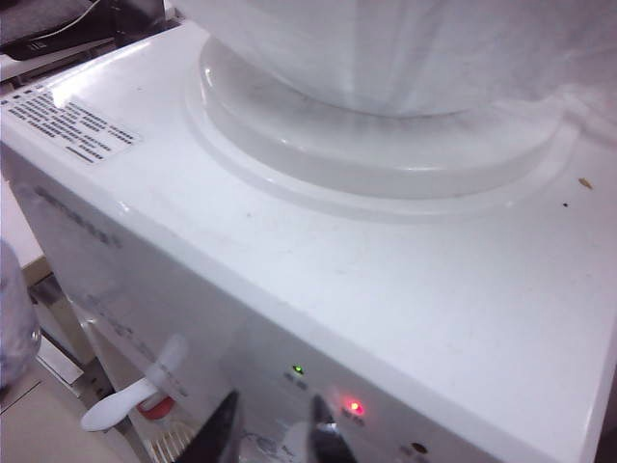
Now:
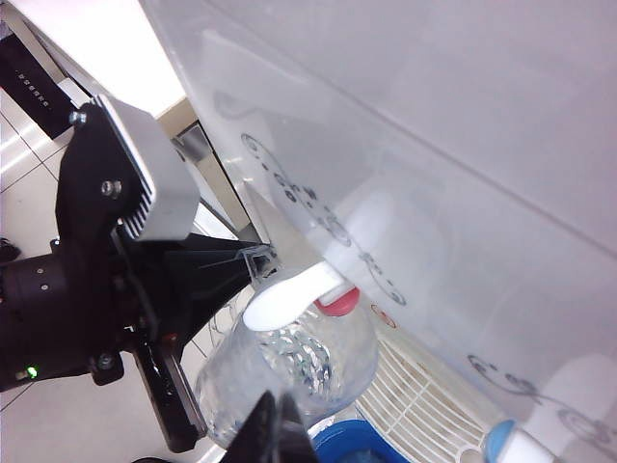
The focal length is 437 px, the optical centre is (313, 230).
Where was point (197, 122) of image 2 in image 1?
[51, 274]
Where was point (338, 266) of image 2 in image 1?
[154, 380]
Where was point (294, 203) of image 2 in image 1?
[121, 337]
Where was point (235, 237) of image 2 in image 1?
[81, 372]
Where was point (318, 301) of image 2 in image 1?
[139, 407]
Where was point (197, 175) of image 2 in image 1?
[48, 317]
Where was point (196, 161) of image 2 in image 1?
[48, 304]
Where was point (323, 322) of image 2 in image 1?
[144, 425]
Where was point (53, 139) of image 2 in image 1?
out of view
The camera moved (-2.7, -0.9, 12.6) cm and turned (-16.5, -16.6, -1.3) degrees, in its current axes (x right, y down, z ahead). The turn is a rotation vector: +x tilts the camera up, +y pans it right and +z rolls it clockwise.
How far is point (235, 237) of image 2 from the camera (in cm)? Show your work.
Match in image 1: (81, 372)
Lens distortion: small
Without the rotation = (81, 372) rotated by (16.5, 16.6, 1.3) degrees = (231, 230)
Parallax in y = 230 − 237 = -7 px, too small to triangulate
Estimated depth ≈ 49.7 cm
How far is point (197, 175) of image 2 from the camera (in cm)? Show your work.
Match in image 1: (48, 317)
Lens distortion: small
Without the rotation = (48, 317) rotated by (16.5, 16.6, 1.3) degrees = (201, 183)
Parallax in y = 183 − 175 = 8 px, too small to triangulate
Estimated depth ≈ 42.3 cm
